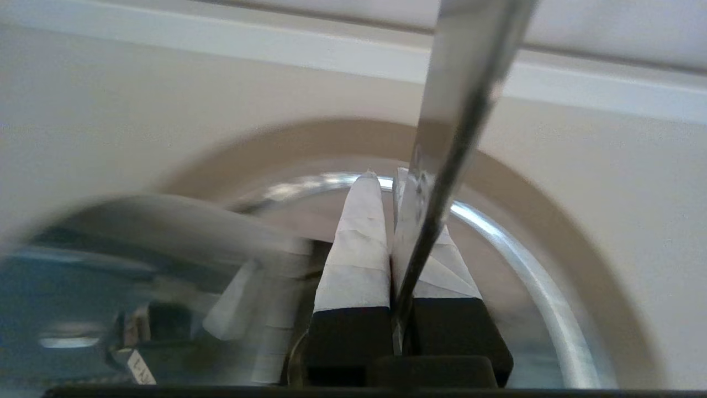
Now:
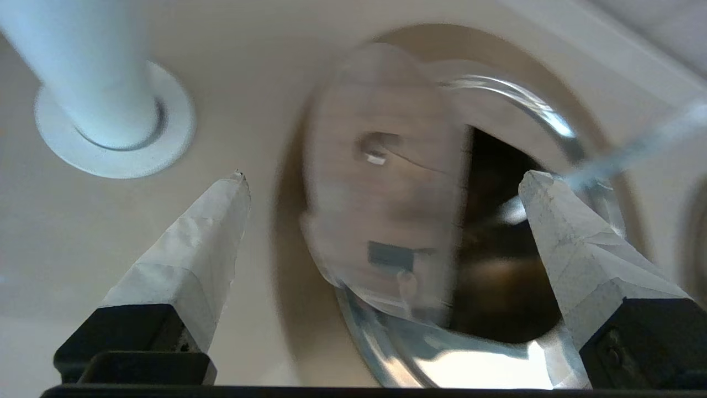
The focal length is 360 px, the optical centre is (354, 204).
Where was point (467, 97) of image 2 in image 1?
[318, 197]
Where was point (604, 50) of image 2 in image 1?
[530, 79]
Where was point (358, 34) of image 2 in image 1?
[179, 166]
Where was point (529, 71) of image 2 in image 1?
[413, 139]
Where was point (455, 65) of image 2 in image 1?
[300, 163]
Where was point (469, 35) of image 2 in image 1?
[321, 123]
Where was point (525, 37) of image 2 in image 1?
[405, 100]
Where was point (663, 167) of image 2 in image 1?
[681, 208]
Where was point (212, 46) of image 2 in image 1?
[14, 226]
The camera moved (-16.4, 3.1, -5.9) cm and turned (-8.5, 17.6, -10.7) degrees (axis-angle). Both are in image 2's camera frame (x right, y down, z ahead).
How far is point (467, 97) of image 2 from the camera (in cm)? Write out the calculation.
In image 1: (318, 197)
Lens distortion: small
Without the rotation = (318, 197) rotated by (8.5, -17.6, 10.7) degrees = (205, 122)
Parallax in x = 205 - 467 = -262 px
Pixels from centre = 205 - 354 = -149 px
Depth = (focal length × move right - pixels from centre × move ahead) / parallax = (360 × (-16.4) - (-149) × (-5.9)) / (-262) = (-5904 - 879.1) / (-262) = -6783.1 / (-262) = 25.9 cm
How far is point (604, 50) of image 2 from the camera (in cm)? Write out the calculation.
In image 1: (530, 79)
Lens distortion: small
Without the rotation = (530, 79) rotated by (8.5, -17.6, 10.7) degrees = (437, 56)
Parallax in x = 437 - 604 = -167 px
Pixels from centre = 437 - 354 = 83 px
Depth = (focal length × move right - pixels from centre × move ahead) / parallax = (360 × (-16.4) - 83 × (-5.9)) / (-167) = (-5904 - (-489.7)) / (-167) = -5414.3 / (-167) = 32.4 cm
